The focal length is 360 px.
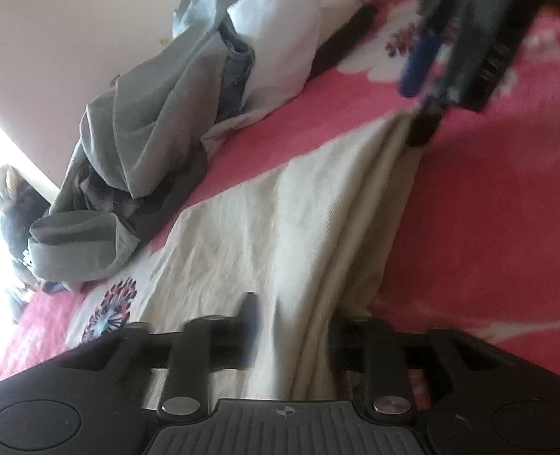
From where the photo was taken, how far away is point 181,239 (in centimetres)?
29.4

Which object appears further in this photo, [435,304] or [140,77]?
[140,77]

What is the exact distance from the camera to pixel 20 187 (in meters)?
1.632

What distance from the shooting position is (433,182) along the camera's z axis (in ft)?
0.626

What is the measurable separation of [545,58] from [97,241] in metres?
0.544

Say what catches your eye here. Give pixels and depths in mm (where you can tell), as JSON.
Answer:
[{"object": "pink flowered bedspread", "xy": [523, 215], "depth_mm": 139}, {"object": "cream garment", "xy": [285, 210]}]

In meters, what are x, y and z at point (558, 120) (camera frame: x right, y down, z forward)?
(0.163, -0.062, 0.154)

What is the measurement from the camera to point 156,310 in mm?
248

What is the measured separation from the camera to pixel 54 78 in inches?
55.83

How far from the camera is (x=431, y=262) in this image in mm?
159

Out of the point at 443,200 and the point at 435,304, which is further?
the point at 443,200

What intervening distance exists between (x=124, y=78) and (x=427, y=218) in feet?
1.496

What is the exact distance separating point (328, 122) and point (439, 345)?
281 mm

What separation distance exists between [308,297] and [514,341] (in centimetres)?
8.5

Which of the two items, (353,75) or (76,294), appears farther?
(76,294)

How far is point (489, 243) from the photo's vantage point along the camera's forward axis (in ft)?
0.473

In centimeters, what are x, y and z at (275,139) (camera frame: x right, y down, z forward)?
(-0.5, -9.6, 38.0)

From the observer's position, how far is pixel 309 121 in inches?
14.18
